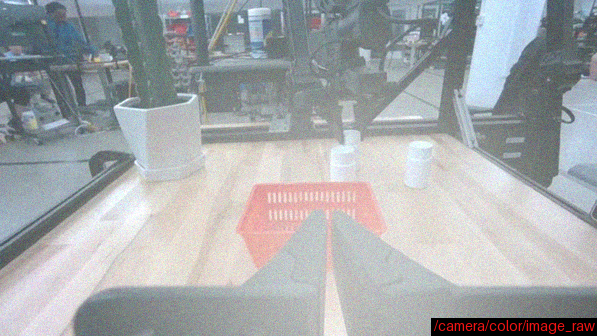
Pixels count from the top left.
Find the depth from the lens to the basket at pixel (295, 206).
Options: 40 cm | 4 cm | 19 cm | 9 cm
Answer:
40 cm
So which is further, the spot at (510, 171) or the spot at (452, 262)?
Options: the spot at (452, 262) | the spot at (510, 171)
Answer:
the spot at (510, 171)
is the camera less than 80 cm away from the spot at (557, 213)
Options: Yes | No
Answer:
Yes
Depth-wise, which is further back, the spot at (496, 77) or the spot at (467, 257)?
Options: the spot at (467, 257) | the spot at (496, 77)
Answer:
the spot at (496, 77)
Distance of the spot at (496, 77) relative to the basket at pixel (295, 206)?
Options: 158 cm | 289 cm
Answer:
289 cm
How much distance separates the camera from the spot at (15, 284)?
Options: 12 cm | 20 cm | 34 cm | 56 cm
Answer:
34 cm
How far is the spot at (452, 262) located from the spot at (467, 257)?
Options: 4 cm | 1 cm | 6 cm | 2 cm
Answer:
2 cm
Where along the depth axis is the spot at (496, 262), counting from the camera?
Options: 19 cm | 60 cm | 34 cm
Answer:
34 cm
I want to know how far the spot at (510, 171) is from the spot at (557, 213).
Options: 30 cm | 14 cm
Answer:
14 cm
